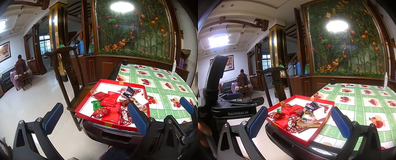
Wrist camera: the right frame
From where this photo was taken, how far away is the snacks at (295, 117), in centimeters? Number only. 24.9
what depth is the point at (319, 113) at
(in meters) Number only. 0.284
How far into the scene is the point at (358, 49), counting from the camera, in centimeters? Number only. 102.5
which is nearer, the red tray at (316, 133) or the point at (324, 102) red tray at (316, 133)
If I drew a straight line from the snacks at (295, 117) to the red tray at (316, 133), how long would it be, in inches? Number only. 3.6
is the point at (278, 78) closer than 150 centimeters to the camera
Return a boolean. True
